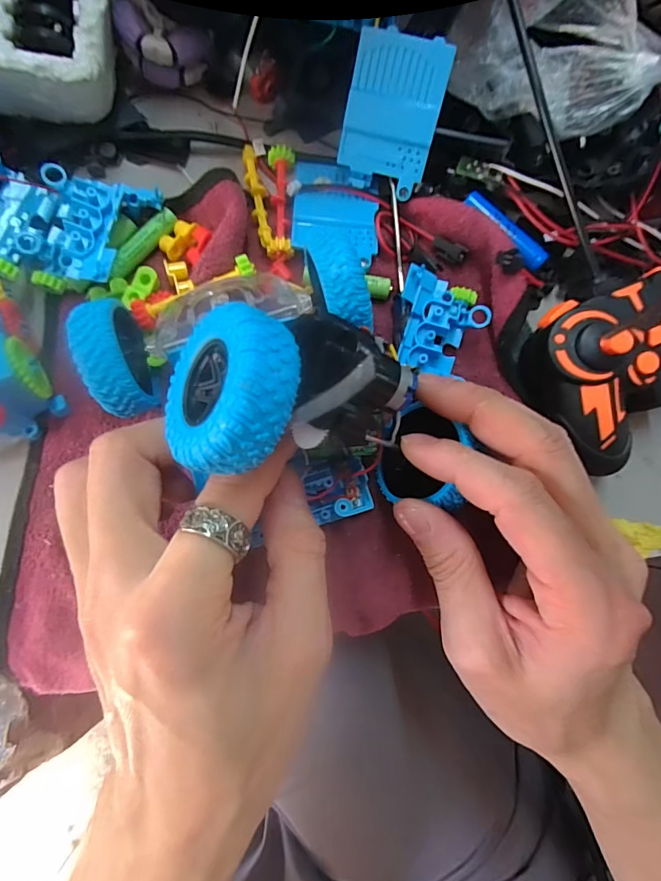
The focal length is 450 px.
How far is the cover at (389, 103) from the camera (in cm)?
21.0
